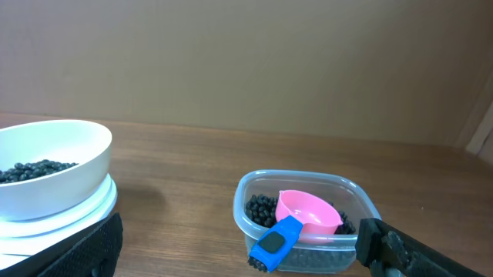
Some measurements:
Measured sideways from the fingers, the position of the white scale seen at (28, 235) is 9 inches left.
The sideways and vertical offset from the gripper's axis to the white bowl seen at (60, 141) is 11 inches left and 3 inches down.
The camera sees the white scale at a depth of 11 inches.
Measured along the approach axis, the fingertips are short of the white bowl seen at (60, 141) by 10 inches.
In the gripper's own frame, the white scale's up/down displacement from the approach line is 5 inches down.
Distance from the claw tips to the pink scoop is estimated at 9 inches.
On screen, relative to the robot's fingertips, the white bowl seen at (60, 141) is higher.
